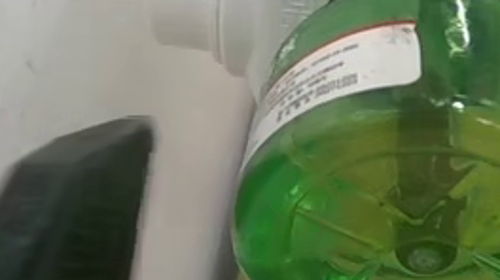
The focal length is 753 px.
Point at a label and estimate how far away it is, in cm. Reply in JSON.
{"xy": [332, 73], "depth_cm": 9.2}
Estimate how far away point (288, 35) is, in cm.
11.5
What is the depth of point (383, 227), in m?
0.09
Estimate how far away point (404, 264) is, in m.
0.10
